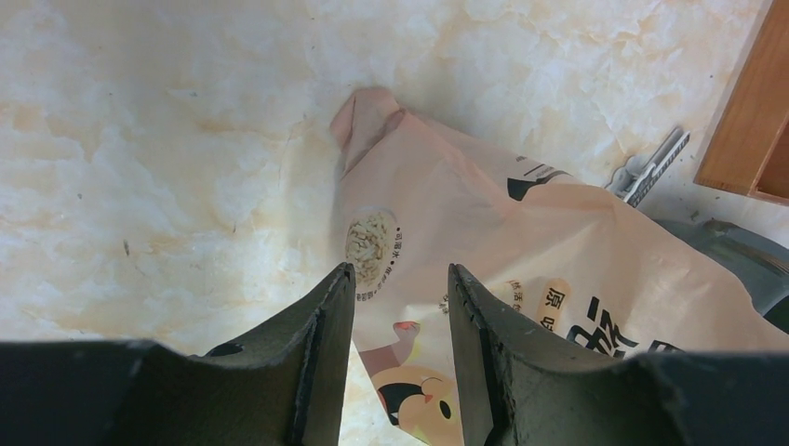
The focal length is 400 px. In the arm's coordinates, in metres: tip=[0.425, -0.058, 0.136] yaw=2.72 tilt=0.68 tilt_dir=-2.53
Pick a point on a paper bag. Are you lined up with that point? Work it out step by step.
Paper bag: at (450, 202)
Going straight down, the gripper lands at: (337, 211)
Error right in the image: about 0.041 m
Error up in the image: about 0.015 m
Image right, in the arm's axes = (cos(yaw), sin(yaw)) = (cos(2.72), sin(2.72)) = (-0.912, 0.409)
Image up, in the arm's axes = (-sin(yaw), cos(yaw)) = (-0.409, -0.912)
Move = error right * image right + error up * image up = 0.041 * (-0.912, 0.409) + 0.015 * (-0.409, -0.912) = (-0.044, 0.003) m
Goal = tip + move = (0.425, -0.058) + (-0.044, 0.003) = (0.381, -0.055) m
Length of the move = sqrt((-0.044)^2 + 0.003^2) = 0.044 m
Lined up (within 0.02 m)? 0.044 >= 0.02, so no
